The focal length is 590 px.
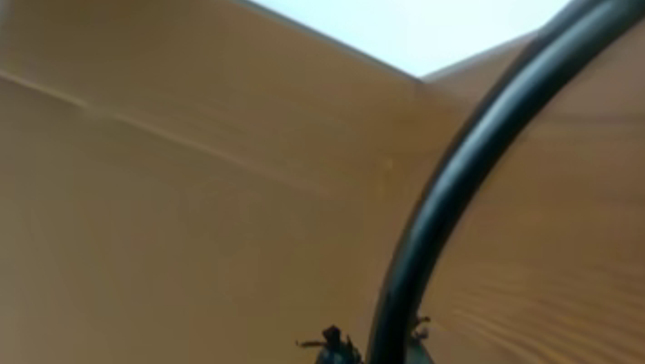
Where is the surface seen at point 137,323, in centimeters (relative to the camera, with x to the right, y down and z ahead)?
(-24.4, 18.7, 79.9)

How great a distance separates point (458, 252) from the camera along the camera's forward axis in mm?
651

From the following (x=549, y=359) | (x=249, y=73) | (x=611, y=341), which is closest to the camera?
(x=611, y=341)

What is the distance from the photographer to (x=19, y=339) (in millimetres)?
758

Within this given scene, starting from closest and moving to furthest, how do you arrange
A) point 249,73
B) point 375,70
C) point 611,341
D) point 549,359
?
point 611,341 → point 549,359 → point 249,73 → point 375,70

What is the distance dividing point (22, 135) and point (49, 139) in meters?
0.031

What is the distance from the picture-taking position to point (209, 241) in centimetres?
83.0

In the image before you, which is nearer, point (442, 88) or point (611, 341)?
point (611, 341)

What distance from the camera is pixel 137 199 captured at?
0.803 m

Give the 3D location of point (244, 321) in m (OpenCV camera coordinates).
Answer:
(-0.108, 0.195, 0.841)

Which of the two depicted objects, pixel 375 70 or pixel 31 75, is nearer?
pixel 31 75

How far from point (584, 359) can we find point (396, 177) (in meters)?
0.469

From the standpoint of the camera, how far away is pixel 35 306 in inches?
30.09

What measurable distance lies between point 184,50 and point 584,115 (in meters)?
0.535

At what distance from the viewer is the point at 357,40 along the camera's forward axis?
2.821 ft

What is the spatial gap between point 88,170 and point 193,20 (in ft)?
0.809

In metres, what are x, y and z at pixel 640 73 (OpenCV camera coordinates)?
(0.271, -0.092, 0.483)

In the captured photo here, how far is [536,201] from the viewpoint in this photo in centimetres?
55.4

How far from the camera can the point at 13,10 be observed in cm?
76.2

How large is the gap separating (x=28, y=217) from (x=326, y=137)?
1.346 ft

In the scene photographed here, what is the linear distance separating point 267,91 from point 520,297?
0.480 meters

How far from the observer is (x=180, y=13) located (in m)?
0.823

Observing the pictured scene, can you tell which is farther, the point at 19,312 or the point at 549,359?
the point at 19,312
